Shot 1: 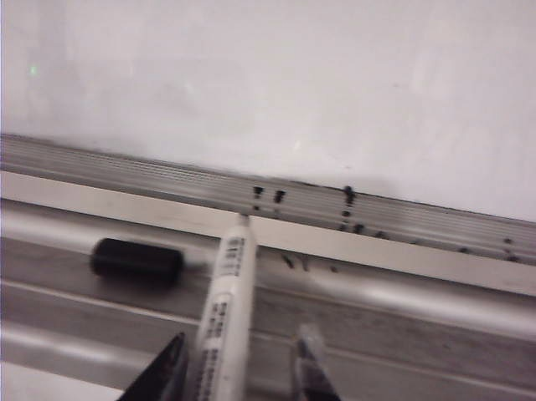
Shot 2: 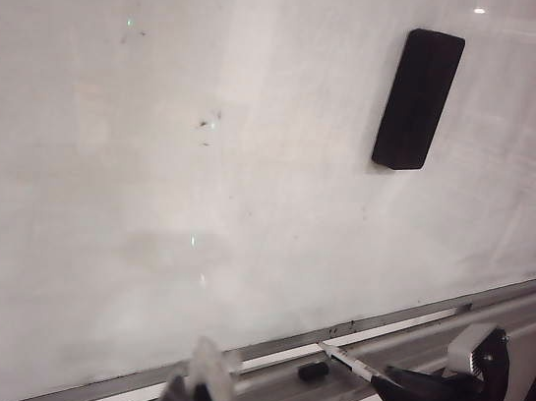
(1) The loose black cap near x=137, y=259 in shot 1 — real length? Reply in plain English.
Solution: Somewhere around 1.4 inches.
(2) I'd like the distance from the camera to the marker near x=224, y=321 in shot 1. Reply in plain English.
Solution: The camera is 3.9 inches from the marker near x=224, y=321 in shot 1.
